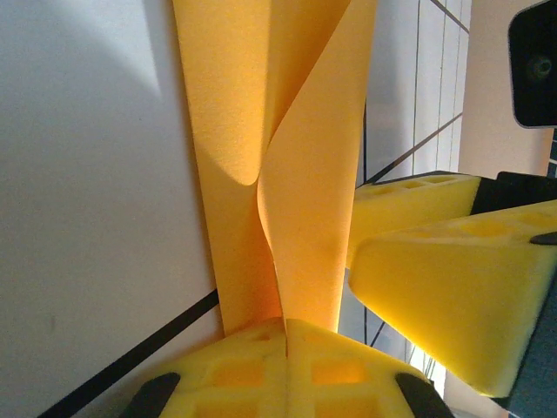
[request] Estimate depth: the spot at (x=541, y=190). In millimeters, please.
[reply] About 124mm
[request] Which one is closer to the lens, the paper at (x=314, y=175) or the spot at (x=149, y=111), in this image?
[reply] The spot at (x=149, y=111)
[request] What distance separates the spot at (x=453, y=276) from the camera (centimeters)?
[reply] About 7cm
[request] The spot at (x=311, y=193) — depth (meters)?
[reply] About 0.09m
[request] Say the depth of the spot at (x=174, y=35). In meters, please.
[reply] About 0.07m
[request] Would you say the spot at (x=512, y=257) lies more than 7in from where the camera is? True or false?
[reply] False
